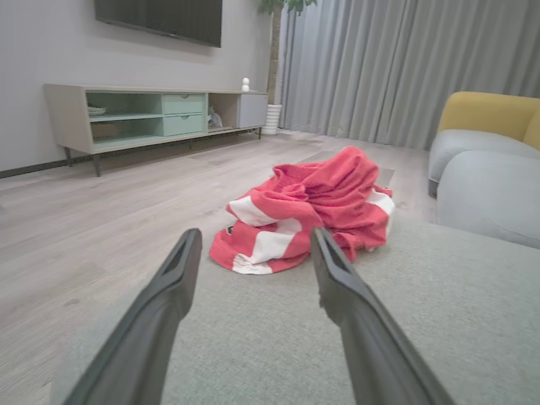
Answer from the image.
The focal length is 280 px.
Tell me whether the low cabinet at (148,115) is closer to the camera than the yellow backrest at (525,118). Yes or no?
Yes

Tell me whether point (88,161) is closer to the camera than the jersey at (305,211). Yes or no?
No

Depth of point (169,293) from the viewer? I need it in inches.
The camera is 2.9 inches from point (169,293).

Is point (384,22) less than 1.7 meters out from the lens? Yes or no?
No

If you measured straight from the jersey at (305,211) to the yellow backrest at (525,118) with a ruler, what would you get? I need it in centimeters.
Close to 284.7 centimeters.

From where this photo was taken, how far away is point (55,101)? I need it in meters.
It's roughly 1.526 meters from the lens.

